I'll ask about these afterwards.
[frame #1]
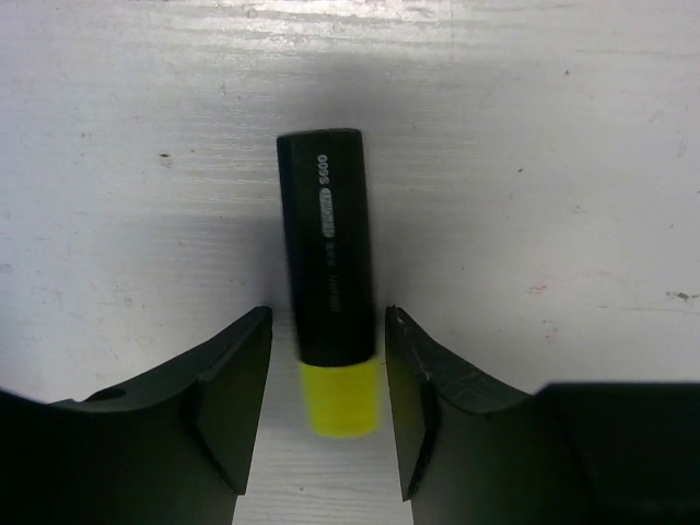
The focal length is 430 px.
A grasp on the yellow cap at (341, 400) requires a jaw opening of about 2.5 centimeters.
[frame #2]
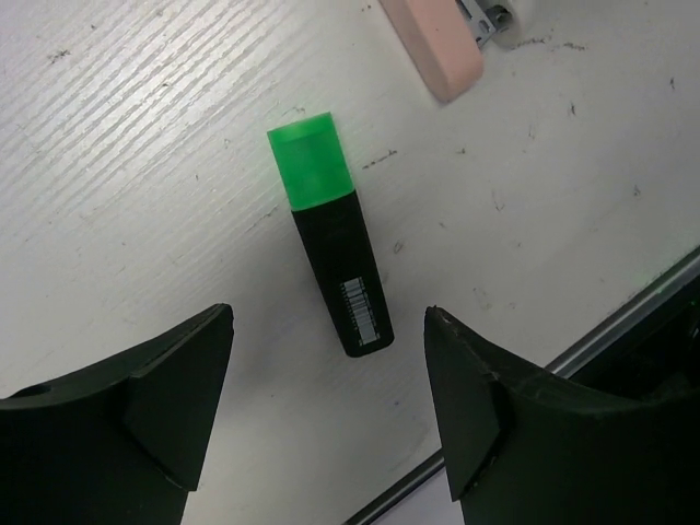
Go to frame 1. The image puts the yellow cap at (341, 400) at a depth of 14.2 centimeters.
